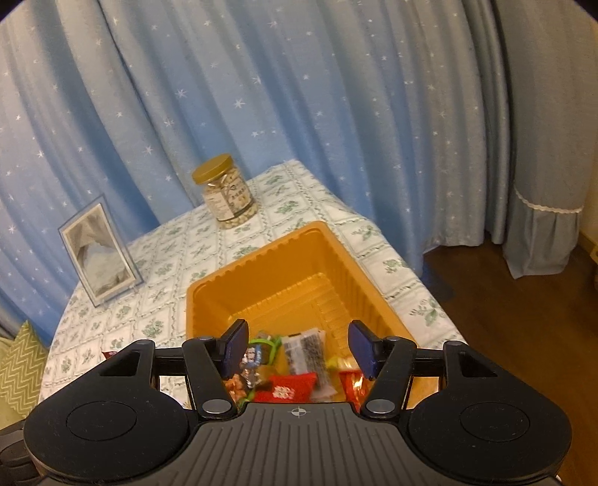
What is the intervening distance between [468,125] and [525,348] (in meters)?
0.90

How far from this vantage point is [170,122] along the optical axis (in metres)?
0.65

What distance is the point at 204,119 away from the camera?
2.359 feet

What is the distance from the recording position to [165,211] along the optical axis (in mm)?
768

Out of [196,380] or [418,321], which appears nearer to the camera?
[196,380]

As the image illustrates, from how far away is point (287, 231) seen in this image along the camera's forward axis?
494mm

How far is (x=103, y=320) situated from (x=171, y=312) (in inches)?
9.01

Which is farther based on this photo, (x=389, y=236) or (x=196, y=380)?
(x=389, y=236)

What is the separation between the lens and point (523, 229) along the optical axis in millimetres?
895

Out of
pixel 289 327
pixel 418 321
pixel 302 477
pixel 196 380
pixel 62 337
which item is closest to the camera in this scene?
pixel 302 477

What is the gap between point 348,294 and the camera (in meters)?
0.31

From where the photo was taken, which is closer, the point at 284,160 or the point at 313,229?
the point at 313,229

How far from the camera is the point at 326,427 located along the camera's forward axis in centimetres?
5.0

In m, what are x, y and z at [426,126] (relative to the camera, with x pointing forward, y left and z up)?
(0.905, -0.490, 0.502)

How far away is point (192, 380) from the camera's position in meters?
0.07

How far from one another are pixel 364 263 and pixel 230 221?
1.041ft

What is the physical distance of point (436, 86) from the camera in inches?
31.48

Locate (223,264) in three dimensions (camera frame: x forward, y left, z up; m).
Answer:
(0.494, 0.133, -0.010)

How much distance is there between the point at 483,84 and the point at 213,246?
1.10 m

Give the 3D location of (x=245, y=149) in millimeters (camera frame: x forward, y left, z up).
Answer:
(757, 151, 314)

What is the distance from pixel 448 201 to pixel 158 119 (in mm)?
1171

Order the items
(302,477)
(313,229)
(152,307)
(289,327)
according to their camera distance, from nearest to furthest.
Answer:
(302,477) → (289,327) → (313,229) → (152,307)

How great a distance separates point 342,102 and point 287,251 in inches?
25.44
